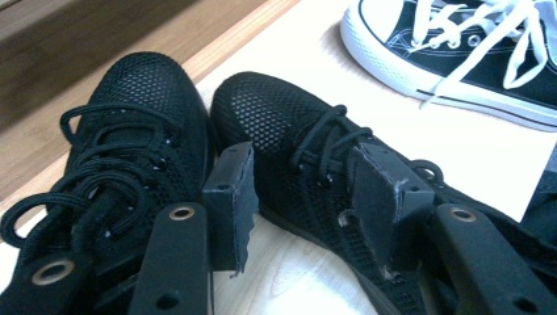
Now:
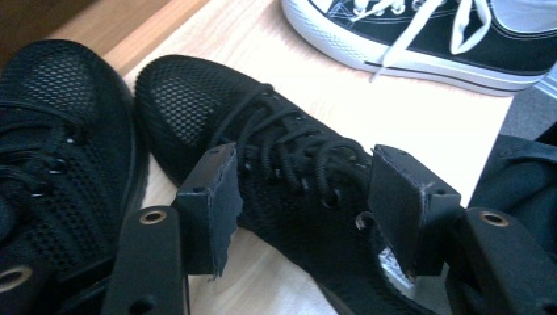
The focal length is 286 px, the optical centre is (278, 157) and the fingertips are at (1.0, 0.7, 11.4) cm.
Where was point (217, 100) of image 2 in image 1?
[294, 116]
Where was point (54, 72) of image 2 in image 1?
[150, 81]
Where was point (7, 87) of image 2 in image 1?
[111, 91]
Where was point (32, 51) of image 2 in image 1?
[131, 61]
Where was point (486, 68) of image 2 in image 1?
[537, 104]
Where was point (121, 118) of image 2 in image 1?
[200, 126]
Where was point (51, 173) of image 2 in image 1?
[154, 170]
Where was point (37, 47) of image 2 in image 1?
[135, 58]
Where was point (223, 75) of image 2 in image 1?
[297, 94]
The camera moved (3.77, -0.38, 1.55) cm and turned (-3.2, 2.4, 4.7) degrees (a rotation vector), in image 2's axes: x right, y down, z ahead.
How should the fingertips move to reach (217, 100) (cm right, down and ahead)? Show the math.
Match in image 1: (294, 116)
Lens distortion: small
With the camera's turn undone = (294, 116) rotated by (3.2, -2.4, -4.7) degrees = (278, 99)
Parallax in x = 278 - 217 = 61 px
Pixels from centre = 278 - 278 = 0 px
Depth = (focal length × move right - pixels from centre × move ahead) / parallax = (286 × 3.77 - 0 × 1.55) / 61 = (1078.22 - 0) / 61 = 1078.22 / 61 = 17.7 cm
Right of the camera = (x - centre x) × depth / focal length = (217 - 278) × 17.7 / 286 = -3.8 cm
Down from the camera = (y - centre y) × depth / focal length = (100 - 157) × 17.7 / 286 = -3.5 cm
Offset = (right, down, depth) - fingertips = (-3.8, -3.5, 17.7) - (1.0, 0.7, 11.4) = (-4.8, -4.2, 6.3) cm
Between the fingers? no
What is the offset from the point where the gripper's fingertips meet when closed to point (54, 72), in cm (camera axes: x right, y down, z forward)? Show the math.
Match in image 1: (150, 81)
Lens distortion: small
With the camera's turn undone = (150, 81) rotated by (3.2, -2.4, -4.7) degrees = (126, 74)
Parallax in x = 126 - 54 = 72 px
Pixels from centre = 126 - 278 = -152 px
Depth = (focal length × move right - pixels from centre × move ahead) / parallax = (286 × 3.77 - (-152) × 1.55) / 72 = (1078.22 - (-235.6)) / 72 = 1313.82 / 72 = 18.2 cm
Right of the camera ≈ -14.4 cm
Down from the camera ≈ -5.5 cm
Offset = (right, down, depth) - fingertips = (-14.4, -5.5, 18.2) - (1.0, 0.7, 11.4) = (-15.4, -6.2, 6.8) cm
Between the fingers? no
